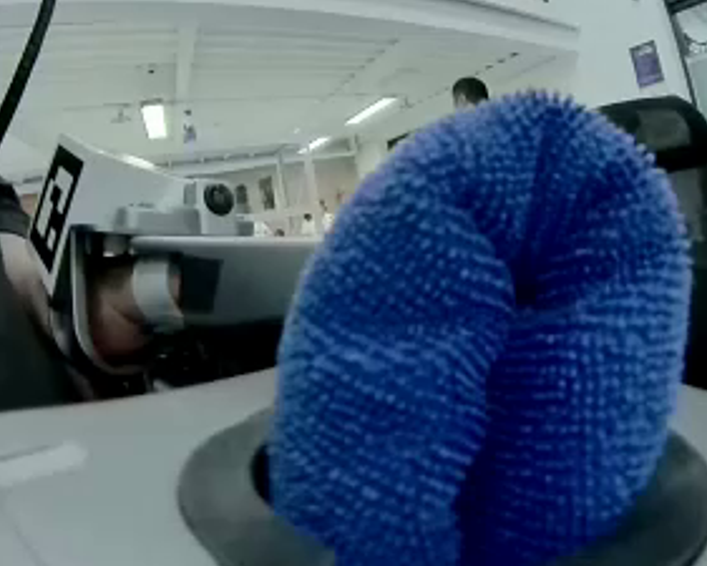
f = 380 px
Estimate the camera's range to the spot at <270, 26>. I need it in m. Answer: Approximately 2.123 meters.
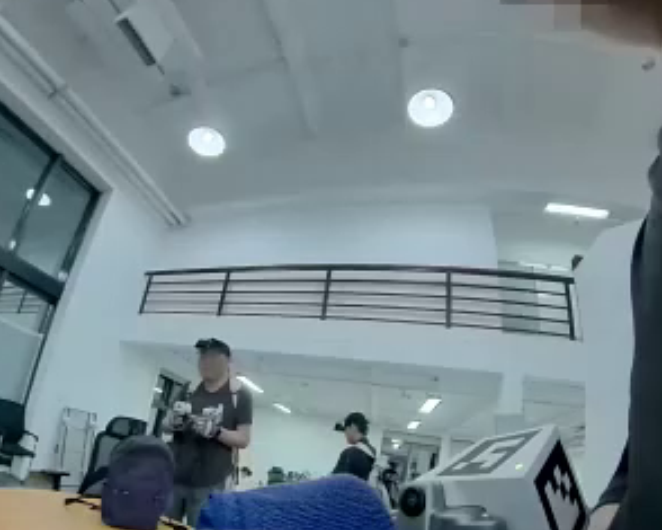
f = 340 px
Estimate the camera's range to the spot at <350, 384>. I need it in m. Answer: Approximately 4.966 meters.
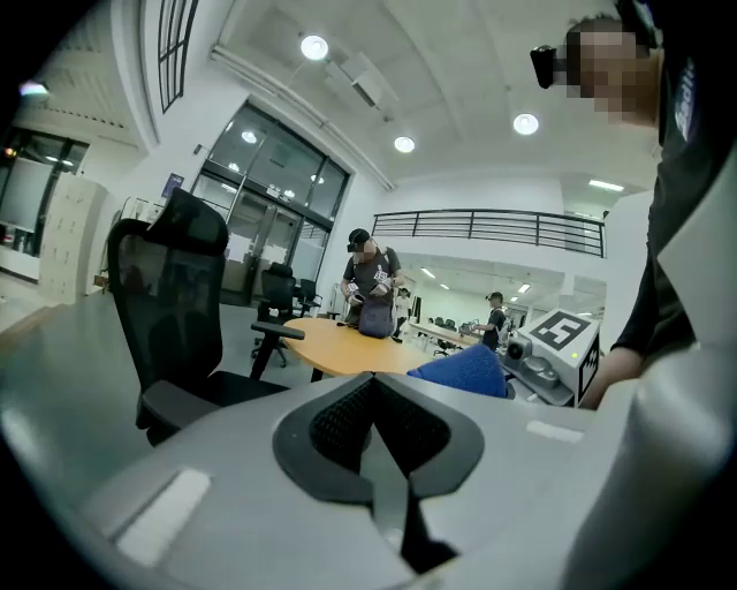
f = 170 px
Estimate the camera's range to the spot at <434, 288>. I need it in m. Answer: Approximately 6.601 meters.
